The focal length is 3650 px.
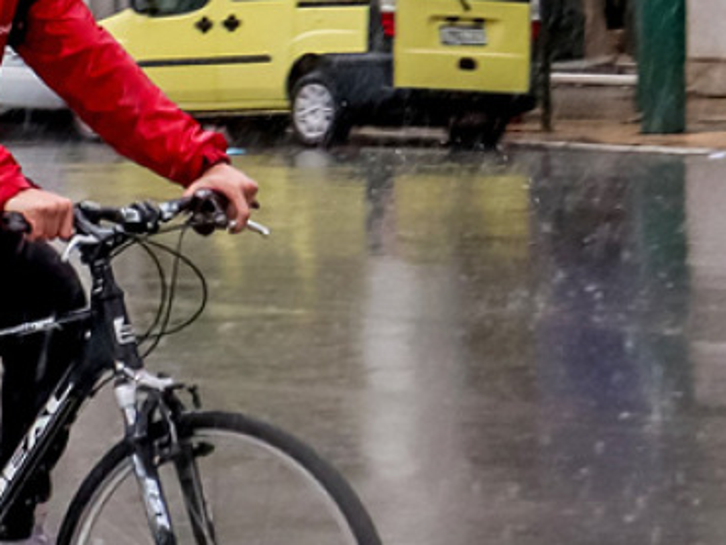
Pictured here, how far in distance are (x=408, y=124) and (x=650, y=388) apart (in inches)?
612

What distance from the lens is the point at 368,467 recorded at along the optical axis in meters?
9.91

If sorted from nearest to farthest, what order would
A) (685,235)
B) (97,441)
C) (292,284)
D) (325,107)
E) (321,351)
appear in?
(97,441) < (321,351) < (292,284) < (685,235) < (325,107)

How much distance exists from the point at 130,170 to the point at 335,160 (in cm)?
149

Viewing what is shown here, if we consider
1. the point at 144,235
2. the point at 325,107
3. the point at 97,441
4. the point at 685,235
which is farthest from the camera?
the point at 325,107

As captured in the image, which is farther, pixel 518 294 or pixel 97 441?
pixel 518 294

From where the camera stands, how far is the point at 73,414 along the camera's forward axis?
5.88 m

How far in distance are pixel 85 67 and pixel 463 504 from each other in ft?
11.0

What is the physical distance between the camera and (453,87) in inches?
1021

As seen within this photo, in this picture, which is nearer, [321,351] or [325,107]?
[321,351]

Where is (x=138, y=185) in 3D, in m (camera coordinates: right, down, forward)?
(-1.33, -0.51, 21.61)

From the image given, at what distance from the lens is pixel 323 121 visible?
2598 centimetres

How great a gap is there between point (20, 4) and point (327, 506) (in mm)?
1164

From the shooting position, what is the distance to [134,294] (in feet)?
47.0

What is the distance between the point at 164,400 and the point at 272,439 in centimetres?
23

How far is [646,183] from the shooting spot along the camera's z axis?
21.7m

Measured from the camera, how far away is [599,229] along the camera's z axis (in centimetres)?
1807

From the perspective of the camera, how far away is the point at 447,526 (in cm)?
892

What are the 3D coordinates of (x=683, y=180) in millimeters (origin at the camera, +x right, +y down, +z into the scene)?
(1946, -561, 22104)

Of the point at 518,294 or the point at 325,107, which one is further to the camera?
the point at 325,107

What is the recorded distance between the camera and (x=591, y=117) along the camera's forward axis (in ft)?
96.3

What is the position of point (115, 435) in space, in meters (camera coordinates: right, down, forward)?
(-0.69, 0.45, 10.16)

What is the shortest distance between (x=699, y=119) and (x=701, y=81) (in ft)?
9.52
